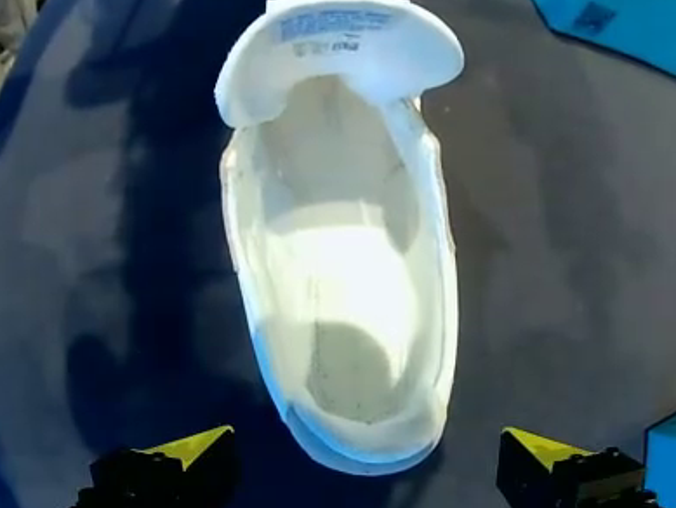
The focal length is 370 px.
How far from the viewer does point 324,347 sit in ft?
0.705

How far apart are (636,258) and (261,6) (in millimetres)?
406

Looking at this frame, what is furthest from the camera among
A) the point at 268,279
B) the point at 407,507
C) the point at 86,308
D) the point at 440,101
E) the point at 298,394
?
the point at 440,101

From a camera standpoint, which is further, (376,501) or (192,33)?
(192,33)

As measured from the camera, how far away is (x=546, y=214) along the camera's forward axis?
24.3 cm

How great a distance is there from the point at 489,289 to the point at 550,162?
0.123 m

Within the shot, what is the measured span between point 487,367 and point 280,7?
0.226 meters

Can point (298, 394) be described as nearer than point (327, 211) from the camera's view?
Yes

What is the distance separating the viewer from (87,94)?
0.859ft

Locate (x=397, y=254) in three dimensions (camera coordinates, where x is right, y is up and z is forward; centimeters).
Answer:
(3.6, 0.0, 22.1)

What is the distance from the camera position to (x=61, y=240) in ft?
0.758

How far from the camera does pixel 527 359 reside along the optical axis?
219mm

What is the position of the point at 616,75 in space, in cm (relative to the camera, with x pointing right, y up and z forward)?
(30.0, 21.5, 28.7)

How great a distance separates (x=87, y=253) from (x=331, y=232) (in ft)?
0.605

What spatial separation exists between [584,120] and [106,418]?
0.462 meters

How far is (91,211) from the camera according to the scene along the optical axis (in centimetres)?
23.6

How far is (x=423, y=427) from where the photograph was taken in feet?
0.349

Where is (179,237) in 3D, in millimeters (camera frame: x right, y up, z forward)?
(-107, 13, 233)

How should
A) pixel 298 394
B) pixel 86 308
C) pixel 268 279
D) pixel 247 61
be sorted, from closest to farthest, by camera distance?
pixel 247 61 < pixel 298 394 < pixel 268 279 < pixel 86 308

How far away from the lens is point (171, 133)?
25.1 centimetres

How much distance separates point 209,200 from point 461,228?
17.2cm

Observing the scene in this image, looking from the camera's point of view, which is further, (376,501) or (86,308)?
(86,308)

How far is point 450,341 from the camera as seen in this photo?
0.440 ft
